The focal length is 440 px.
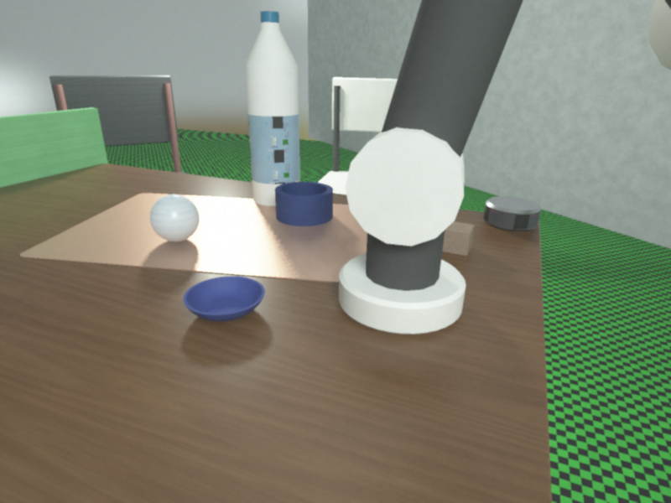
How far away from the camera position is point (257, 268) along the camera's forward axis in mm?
553

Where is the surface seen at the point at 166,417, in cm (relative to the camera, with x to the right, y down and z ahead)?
(-12.5, 12.2, 32.5)

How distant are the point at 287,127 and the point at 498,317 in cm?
47.1

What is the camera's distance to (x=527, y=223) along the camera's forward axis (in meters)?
0.685

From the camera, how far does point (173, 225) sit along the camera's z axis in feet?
1.944

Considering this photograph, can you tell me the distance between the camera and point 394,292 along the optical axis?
0.430 meters

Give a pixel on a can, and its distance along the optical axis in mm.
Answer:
[512,213], 680 mm

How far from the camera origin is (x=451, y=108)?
14.17 inches

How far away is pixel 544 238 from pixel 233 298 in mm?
2422

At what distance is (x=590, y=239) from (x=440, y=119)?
2.550 meters

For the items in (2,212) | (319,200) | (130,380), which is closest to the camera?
(130,380)

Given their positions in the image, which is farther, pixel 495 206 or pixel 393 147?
pixel 495 206

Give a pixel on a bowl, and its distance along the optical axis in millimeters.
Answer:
(224, 298), 479 millimeters

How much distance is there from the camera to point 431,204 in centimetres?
37.6

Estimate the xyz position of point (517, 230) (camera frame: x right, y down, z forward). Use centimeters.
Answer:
(28.5, -3.3, 68.8)

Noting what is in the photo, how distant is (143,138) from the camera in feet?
5.914

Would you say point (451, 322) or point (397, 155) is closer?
point (397, 155)

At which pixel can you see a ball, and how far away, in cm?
(174, 218), 59.1 cm

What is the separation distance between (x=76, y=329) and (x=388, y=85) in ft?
5.291

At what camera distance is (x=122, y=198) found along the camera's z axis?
32.43 inches
